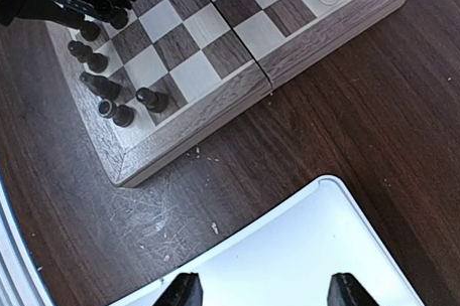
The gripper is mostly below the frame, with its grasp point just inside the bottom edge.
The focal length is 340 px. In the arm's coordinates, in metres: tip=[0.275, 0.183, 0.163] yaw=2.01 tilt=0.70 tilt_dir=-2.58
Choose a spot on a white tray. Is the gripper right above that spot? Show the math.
White tray: at (266, 277)
Spot straight below the gripper: (285, 240)
Error right in the picture ≈ -0.013 m
Error up in the picture ≈ -0.028 m
Picture right, in the arm's axes = (cos(yaw), sin(yaw)) = (cos(2.01), sin(2.01)) = (-0.425, 0.905)
Picture up, in the arm's axes = (-sin(yaw), cos(yaw)) = (-0.905, -0.425)
Move = error right × picture right + error up × picture up = -0.013 × (-0.425, 0.905) + (-0.028) × (-0.905, -0.425) = (0.031, 0.000) m
Target = tip + move = (0.275, 0.183) + (0.031, 0.000) = (0.306, 0.183) m
Length of the move = √(0.031² + 0.000²) = 0.031 m
Lined up (within 0.02 m)? 0.031 ≥ 0.02, so no
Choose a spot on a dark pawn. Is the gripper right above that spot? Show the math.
Dark pawn: at (156, 102)
Spot straight below the gripper: (285, 240)
Error right in the picture ≈ -0.087 m
Error up in the picture ≈ 0.099 m
Picture right, in the arm's axes = (cos(yaw), sin(yaw)) = (cos(2.01), sin(2.01)) = (-0.425, 0.905)
Picture up, in the arm's axes = (-sin(yaw), cos(yaw)) = (-0.905, -0.425)
Move = error right × picture right + error up × picture up = -0.087 × (-0.425, 0.905) + 0.099 × (-0.905, -0.425) = (-0.053, -0.121) m
Target = tip + move = (0.275, 0.183) + (-0.053, -0.121) = (0.222, 0.062) m
Length of the move = √((-0.053)² + (-0.121)²) = 0.132 m
Lined up (within 0.02 m)? 0.132 ≥ 0.02, so no
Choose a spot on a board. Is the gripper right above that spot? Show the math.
Board: at (226, 26)
Spot straight below the gripper: (285, 240)
Error right in the picture ≈ -0.039 m
Error up in the picture ≈ 0.160 m
Picture right, in the arm's axes = (cos(yaw), sin(yaw)) = (cos(2.01), sin(2.01)) = (-0.425, 0.905)
Picture up, in the arm's axes = (-sin(yaw), cos(yaw)) = (-0.905, -0.425)
Move = error right × picture right + error up × picture up = -0.039 × (-0.425, 0.905) + 0.160 × (-0.905, -0.425) = (-0.128, -0.103) m
Target = tip + move = (0.275, 0.183) + (-0.128, -0.103) = (0.147, 0.080) m
Length of the move = √((-0.128)² + (-0.103)²) = 0.164 m
Lined up (within 0.02 m)? 0.164 ≥ 0.02, so no
